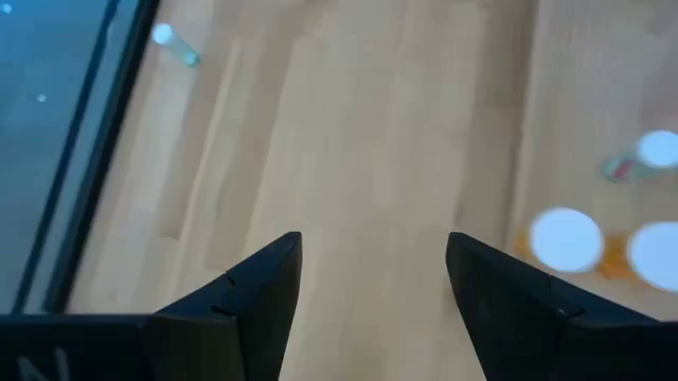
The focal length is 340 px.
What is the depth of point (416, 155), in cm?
39.0
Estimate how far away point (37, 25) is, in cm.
192.4
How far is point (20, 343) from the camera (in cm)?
3.5
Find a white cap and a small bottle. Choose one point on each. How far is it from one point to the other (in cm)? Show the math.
White cap: pixel (566, 236), depth ≈ 24.1 cm
Small bottle: pixel (165, 37), depth ≈ 43.0 cm
Difference in the image plane ≈ 44.5 cm
Depth difference = 43.0 - 24.1 = 18.9 cm
Distance = √(difference in the image plane² + depth difference²) = √(44.5² + 18.9²) = 48.3 cm
